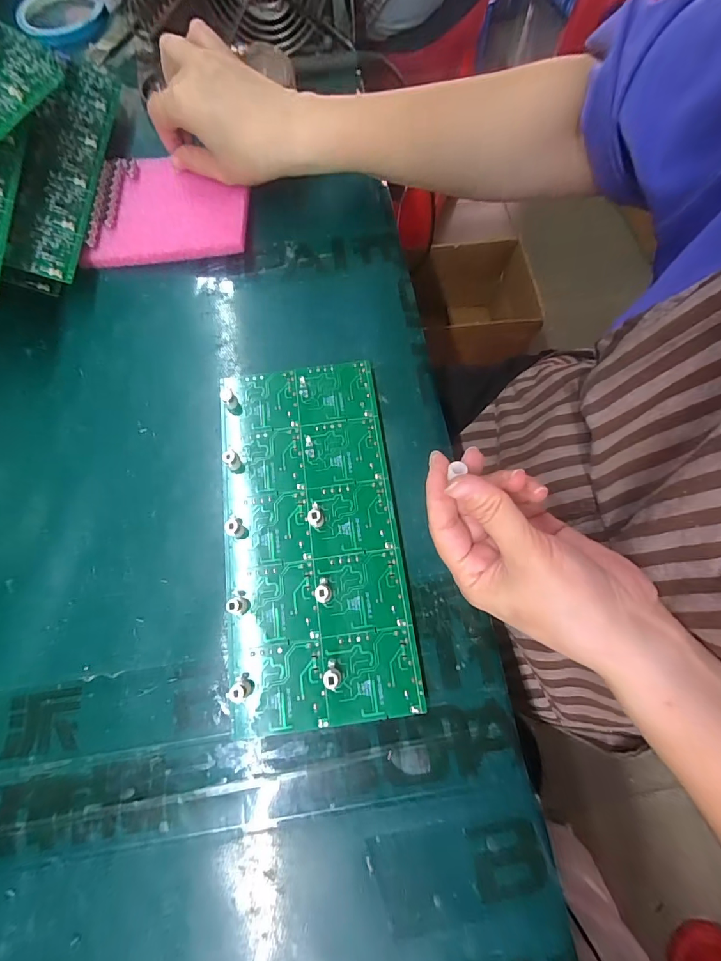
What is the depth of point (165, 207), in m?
0.337
